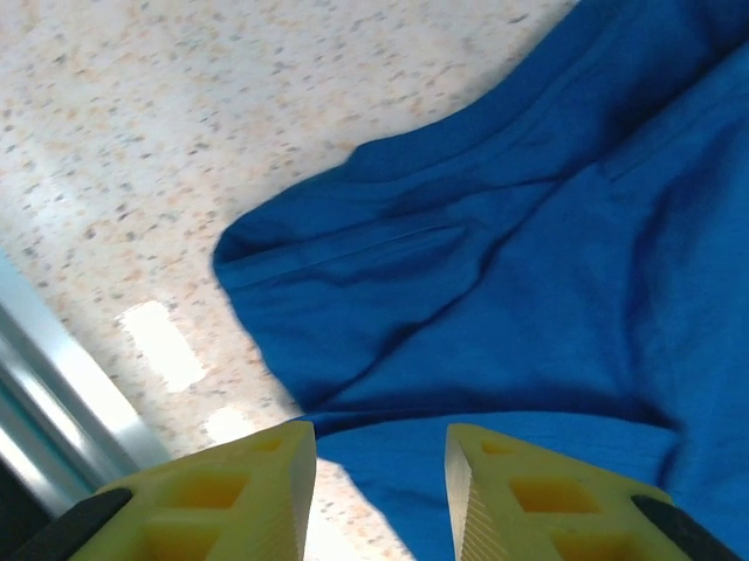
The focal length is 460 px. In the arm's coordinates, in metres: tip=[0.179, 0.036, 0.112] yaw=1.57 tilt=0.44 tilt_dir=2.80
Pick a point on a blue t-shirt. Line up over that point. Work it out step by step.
Blue t-shirt: at (521, 268)
Going straight down, the gripper lands at: (347, 352)
Error right in the picture ≈ 0.075 m
Error up in the picture ≈ 0.033 m
Picture right, in the arm's axes = (cos(yaw), sin(yaw)) = (cos(1.57), sin(1.57)) = (0.001, 1.000)
Picture up, in the arm's axes = (-sin(yaw), cos(yaw)) = (-1.000, 0.001)
Move = error right · picture right + error up · picture up = 0.075 · (0.001, 1.000) + 0.033 · (-1.000, 0.001) = (-0.033, 0.075) m
Target = tip + move = (0.179, 0.036) + (-0.033, 0.075) = (0.146, 0.111) m
Length of the move = √((-0.033)² + 0.075²) = 0.082 m
Lined up before moving (within 0.02 m)? 0.082 ≥ 0.02, so no
